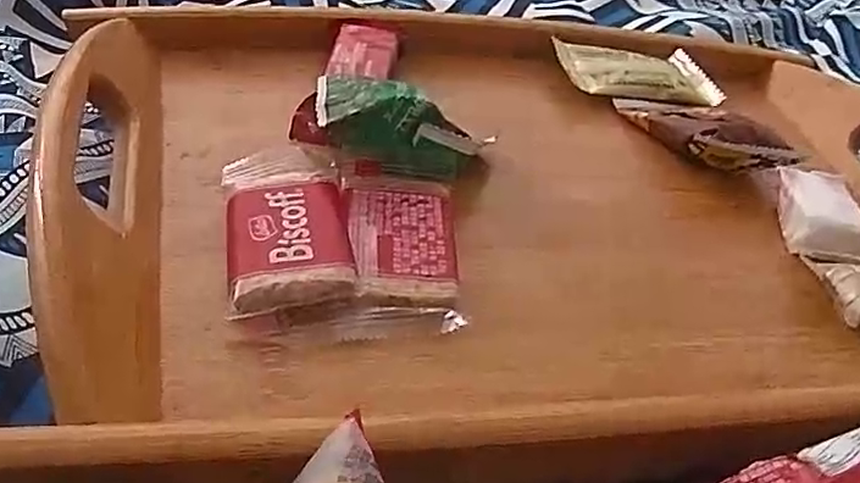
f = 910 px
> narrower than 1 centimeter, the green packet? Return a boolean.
False
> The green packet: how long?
5.9 centimeters
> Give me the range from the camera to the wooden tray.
25.8 centimeters
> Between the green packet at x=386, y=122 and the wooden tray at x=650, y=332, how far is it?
10.8 centimeters
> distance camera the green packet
29.0 centimeters
